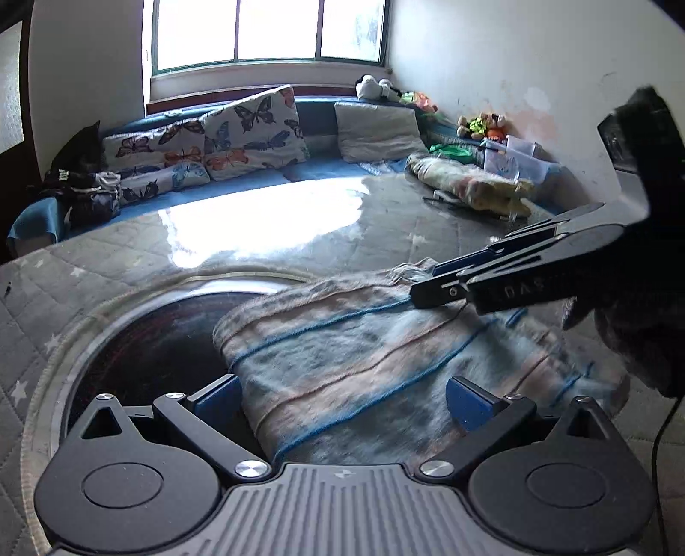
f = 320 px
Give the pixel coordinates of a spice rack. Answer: not found
